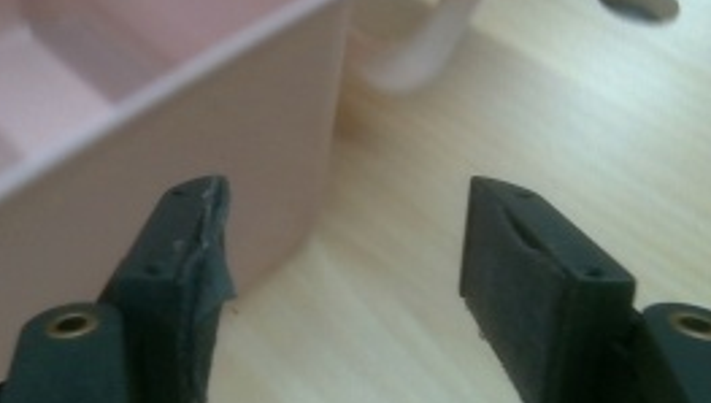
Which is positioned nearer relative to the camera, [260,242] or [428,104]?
[260,242]

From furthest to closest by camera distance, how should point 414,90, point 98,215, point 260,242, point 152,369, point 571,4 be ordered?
point 571,4
point 414,90
point 260,242
point 98,215
point 152,369

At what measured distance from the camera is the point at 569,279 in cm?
7.3

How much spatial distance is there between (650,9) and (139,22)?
0.32 m

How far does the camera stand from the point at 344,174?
27.0 cm

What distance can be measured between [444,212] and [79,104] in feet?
0.59

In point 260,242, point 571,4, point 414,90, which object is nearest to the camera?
point 260,242

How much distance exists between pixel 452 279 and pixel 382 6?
0.572 ft

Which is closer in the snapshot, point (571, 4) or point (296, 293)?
point (296, 293)

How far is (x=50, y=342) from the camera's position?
6.1 cm

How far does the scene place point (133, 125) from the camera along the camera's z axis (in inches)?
4.82

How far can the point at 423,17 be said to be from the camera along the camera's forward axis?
33.6cm

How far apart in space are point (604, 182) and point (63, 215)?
9.48 inches

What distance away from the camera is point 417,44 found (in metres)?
0.32

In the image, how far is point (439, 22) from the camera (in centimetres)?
31.8

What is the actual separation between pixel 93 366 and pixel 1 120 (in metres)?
0.25

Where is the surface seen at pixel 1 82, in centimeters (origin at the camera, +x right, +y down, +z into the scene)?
(-17.8, -6.0, 27.4)

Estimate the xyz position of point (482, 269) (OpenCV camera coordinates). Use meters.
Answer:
(0.020, 0.011, 0.095)

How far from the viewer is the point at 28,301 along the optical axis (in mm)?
130

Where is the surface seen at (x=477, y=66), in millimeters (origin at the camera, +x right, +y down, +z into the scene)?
(64, -73, 322)

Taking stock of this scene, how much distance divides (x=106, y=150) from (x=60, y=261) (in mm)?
31

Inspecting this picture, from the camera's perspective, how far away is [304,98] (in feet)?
0.55

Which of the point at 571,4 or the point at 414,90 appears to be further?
the point at 571,4
